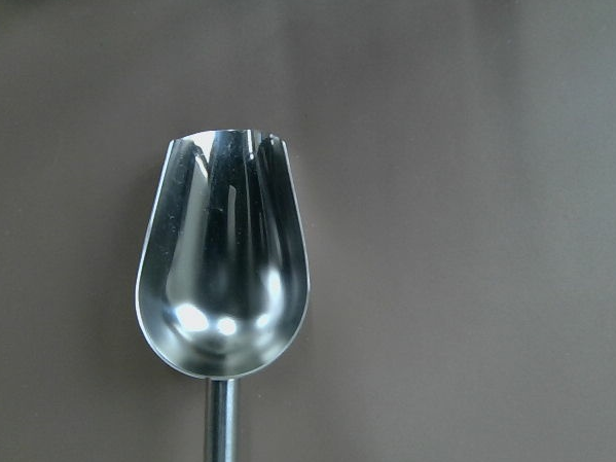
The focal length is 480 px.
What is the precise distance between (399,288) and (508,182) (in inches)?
3.40

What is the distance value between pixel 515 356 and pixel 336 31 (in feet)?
0.701

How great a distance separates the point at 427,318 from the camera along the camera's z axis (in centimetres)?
27.5

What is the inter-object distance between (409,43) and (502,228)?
0.119m

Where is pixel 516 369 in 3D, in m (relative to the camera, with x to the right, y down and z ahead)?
(0.119, 0.079, 0.272)

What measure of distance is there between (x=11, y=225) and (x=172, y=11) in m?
0.162

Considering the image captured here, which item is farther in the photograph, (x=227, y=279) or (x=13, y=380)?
(x=13, y=380)

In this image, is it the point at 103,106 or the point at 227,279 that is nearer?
the point at 227,279

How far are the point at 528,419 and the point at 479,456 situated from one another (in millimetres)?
35

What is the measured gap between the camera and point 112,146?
0.932 feet

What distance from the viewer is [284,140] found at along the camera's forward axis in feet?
0.916

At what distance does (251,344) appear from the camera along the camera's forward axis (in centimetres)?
26.2

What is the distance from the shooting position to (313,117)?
0.278 meters

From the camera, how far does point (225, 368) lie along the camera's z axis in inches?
10.26

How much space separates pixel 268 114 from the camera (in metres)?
0.280

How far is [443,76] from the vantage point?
0.275 meters

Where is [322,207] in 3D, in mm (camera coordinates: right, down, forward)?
(8, -14, 278)

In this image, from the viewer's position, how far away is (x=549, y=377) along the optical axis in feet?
0.890

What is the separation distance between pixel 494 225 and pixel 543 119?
0.066 m

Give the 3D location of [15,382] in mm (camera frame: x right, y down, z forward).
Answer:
(-178, 92, 286)
